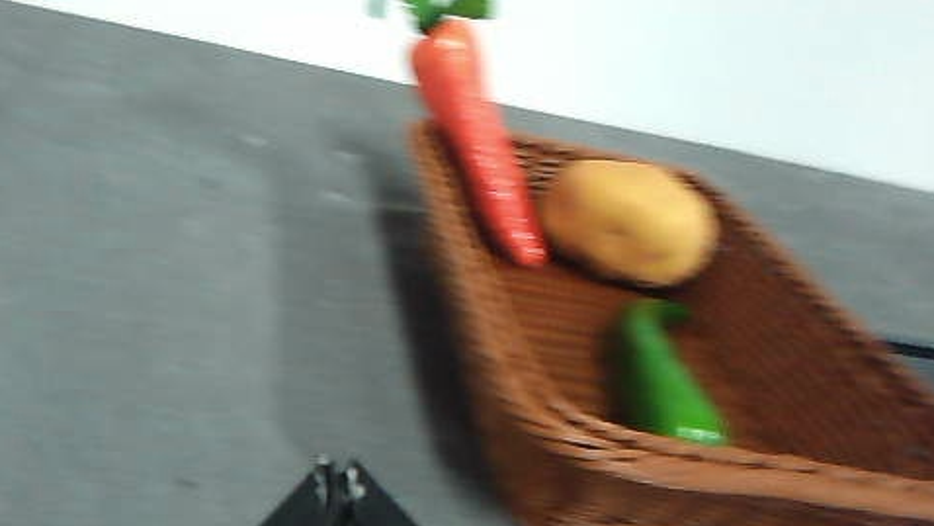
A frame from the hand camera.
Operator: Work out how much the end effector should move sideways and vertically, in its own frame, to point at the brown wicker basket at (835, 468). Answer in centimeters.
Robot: Right by 15.9 cm, down by 7.5 cm.
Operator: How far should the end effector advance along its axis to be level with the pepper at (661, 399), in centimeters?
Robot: Approximately 20.1 cm.
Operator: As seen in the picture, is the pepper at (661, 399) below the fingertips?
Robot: No.
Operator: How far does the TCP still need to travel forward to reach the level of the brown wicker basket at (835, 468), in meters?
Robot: Approximately 0.135 m.
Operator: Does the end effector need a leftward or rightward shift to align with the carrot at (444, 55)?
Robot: Right.
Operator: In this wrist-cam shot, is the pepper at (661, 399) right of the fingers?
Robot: Yes.
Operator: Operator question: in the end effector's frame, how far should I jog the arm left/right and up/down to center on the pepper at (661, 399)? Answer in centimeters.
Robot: Right by 12.7 cm, down by 8.3 cm.
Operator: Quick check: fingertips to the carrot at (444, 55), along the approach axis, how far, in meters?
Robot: Approximately 0.366 m.
